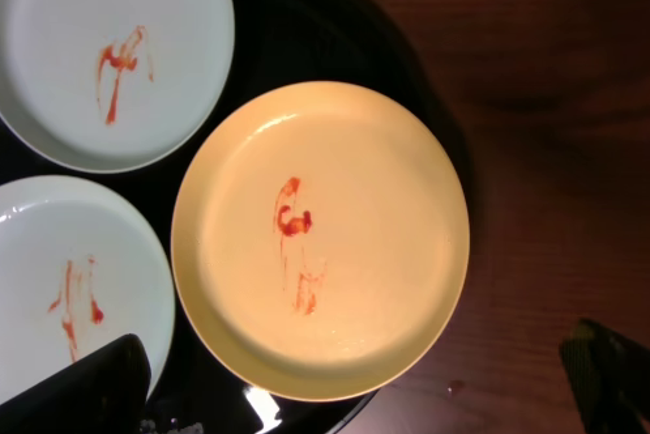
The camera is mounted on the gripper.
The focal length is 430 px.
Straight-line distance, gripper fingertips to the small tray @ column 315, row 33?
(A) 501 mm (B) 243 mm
B
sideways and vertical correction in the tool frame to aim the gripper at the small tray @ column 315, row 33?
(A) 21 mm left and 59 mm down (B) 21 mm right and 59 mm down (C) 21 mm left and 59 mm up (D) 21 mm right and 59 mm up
C
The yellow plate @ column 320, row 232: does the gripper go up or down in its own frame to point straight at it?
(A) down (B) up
A
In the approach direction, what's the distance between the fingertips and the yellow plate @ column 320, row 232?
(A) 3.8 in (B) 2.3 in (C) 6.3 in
C
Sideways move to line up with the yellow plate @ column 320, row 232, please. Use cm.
1.6 cm left
